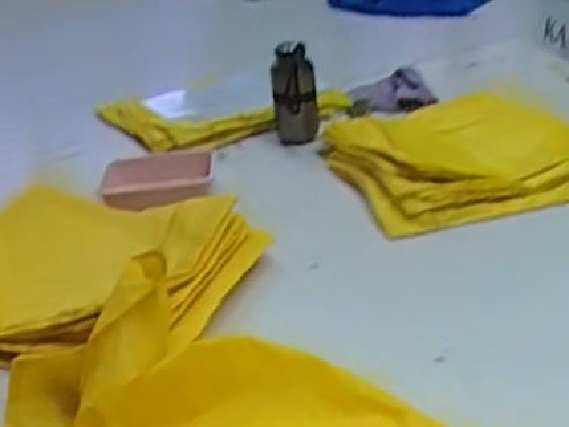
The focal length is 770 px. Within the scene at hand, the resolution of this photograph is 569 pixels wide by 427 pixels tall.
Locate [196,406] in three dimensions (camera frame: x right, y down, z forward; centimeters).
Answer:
(-7.7, 16.9, 68.2)

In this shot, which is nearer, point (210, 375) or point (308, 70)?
point (210, 375)

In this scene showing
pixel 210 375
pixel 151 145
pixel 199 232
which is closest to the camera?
pixel 210 375

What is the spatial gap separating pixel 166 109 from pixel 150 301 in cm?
94.8

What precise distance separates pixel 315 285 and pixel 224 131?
456 mm

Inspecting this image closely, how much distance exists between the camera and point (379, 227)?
3.339ft

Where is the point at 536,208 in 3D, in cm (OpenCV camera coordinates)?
(35.3, -0.7, 106.5)

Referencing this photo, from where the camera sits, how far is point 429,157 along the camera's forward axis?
118.3 cm

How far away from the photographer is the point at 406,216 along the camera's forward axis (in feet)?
3.36

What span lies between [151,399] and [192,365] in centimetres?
4.8

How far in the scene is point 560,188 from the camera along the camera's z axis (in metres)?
1.09

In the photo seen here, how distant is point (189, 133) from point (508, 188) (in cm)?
52.6

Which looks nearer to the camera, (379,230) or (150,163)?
(379,230)

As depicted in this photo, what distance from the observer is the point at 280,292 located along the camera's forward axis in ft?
3.08

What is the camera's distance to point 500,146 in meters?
1.19

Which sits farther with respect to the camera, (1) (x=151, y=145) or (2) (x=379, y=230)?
(1) (x=151, y=145)

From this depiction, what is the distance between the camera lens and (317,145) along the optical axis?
4.368 feet

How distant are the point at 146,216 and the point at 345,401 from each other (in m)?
0.47

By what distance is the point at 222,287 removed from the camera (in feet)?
2.97

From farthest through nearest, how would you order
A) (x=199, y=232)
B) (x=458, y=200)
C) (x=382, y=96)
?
(x=382, y=96), (x=458, y=200), (x=199, y=232)

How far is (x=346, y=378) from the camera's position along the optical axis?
0.70 metres

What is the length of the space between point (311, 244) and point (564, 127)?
1.568 feet

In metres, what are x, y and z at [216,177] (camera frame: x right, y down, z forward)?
(-0.102, -0.055, 1.171)
